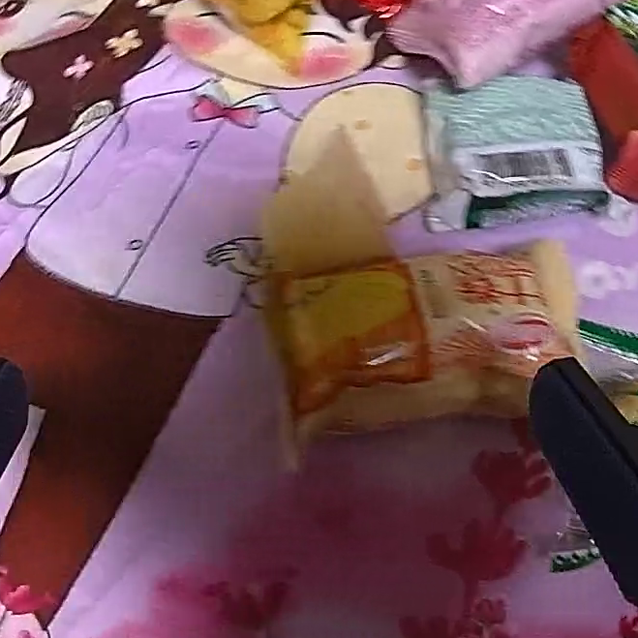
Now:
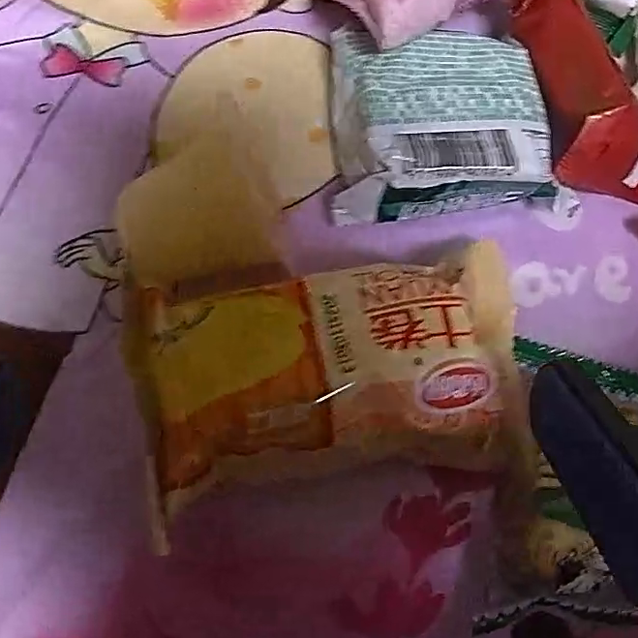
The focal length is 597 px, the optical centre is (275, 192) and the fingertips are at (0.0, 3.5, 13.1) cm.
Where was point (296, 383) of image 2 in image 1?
[403, 333]
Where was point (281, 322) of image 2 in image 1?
[388, 289]
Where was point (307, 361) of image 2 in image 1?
[411, 317]
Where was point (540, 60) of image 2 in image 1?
[593, 93]
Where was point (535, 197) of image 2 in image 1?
[596, 206]
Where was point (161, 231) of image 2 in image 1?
[295, 232]
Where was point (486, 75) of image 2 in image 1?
[547, 107]
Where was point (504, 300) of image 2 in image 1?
[570, 289]
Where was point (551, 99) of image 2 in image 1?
[602, 124]
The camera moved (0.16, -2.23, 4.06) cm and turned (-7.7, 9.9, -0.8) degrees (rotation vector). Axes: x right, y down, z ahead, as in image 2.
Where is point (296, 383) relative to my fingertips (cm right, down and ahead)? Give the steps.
In image 1: (403, 333)
Lens distortion: small
Without the rotation = (403, 333) rotated by (7.7, -9.9, 0.8) degrees = (295, 249)
Disparity in y = 249 - 383 = -134 px
Pixels from centre = 249 - 192 = 57 px
Depth = (focal length * move down - pixels from centre * move ahead) / disparity = (597 * (-2.23) - 57 * 4.06) / (-134) = (-1331.31 - 231.42) / (-134) = -1562.73 / (-134) = 11.7 cm
Right of the camera ≈ 0.4 cm
Down from the camera ≈ 3.9 cm
From the fingertips = (right, down, depth) - fingertips = (0.4, 3.9, 11.7) - (0.0, 3.5, 13.1) = (0.4, 0.4, -1.4) cm
If I closed now, would that point be between the fingertips? yes
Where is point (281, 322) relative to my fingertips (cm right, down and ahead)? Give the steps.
In image 1: (388, 289)
Lens distortion: small
Without the rotation = (388, 289) rotated by (7.7, -9.9, 0.8) degrees = (282, 208)
Disparity in y = 208 - 322 = -114 px
Pixels from centre = 208 - 192 = 16 px
Depth = (focal length * move down - pixels from centre * move ahead) / disparity = (597 * (-2.23) - 16 * 4.06) / (-114) = (-1331.31 - 64.96) / (-114) = -1396.27 / (-114) = 12.2 cm
Right of the camera = (x - centre x) * depth / focal length = (281 - 275) * 12.2 / 597 = 0.1 cm
Down from the camera = (y - centre y) * depth / focal length = (322 - 192) * 12.2 / 597 = 2.7 cm
From the fingertips = (right, down, depth) - fingertips = (0.1, 2.7, 12.2) - (0.0, 3.5, 13.1) = (0.1, -0.8, -0.9) cm
If I closed now, would that point be between the fingertips? yes
